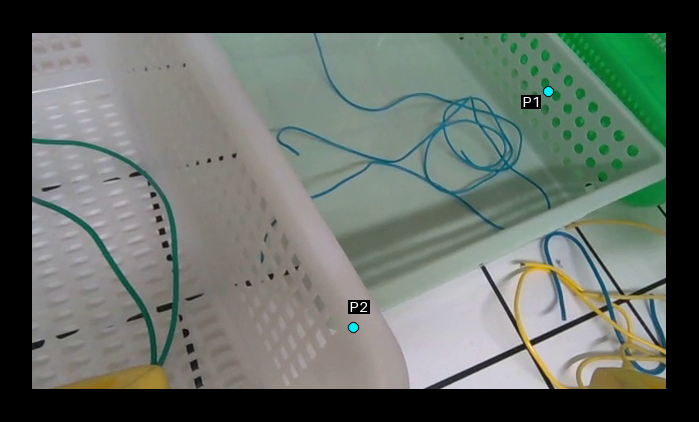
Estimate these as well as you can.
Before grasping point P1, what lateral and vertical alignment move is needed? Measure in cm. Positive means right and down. [+14.1, -2.2]
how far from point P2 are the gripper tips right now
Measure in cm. 6.5
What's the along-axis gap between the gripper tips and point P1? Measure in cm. 29.4
